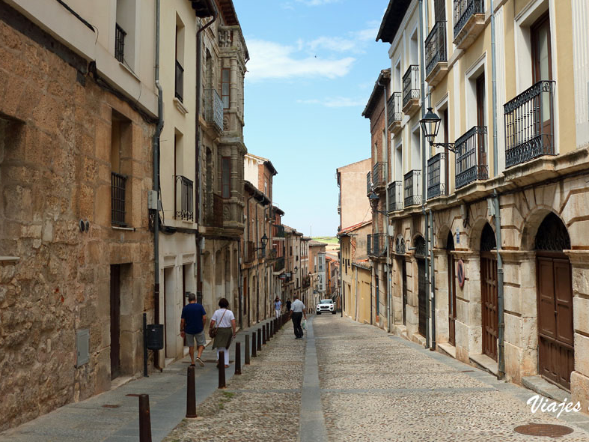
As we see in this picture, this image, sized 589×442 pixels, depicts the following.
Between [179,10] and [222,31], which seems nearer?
[179,10]

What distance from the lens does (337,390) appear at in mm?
9174

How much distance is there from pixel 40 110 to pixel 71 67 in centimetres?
104

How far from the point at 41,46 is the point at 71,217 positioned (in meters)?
2.01

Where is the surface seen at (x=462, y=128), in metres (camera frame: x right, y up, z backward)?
(3.54, 1.94, -12.55)

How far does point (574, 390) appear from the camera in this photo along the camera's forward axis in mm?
7226

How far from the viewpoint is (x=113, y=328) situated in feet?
31.9

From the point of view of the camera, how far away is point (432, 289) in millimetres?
14990

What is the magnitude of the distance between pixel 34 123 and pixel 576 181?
6.23m

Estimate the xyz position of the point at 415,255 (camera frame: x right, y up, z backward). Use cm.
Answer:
(349, -100, -1721)

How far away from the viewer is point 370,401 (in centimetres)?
828

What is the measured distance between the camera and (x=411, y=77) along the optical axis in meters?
17.1

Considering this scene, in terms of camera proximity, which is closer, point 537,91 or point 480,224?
point 537,91

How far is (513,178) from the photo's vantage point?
881cm

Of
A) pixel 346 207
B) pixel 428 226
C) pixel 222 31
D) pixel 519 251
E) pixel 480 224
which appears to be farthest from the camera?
pixel 346 207

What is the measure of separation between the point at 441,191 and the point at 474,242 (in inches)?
99.1

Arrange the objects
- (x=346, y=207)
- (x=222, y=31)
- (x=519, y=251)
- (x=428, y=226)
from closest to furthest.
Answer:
1. (x=519, y=251)
2. (x=428, y=226)
3. (x=222, y=31)
4. (x=346, y=207)

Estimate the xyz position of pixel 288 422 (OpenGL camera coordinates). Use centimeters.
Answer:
(-7, -239, -716)

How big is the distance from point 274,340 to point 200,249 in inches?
224

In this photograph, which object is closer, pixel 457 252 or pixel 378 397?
pixel 378 397

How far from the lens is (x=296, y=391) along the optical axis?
9.17 meters

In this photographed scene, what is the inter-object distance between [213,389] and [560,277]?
17.5 feet

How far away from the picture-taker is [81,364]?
747 cm
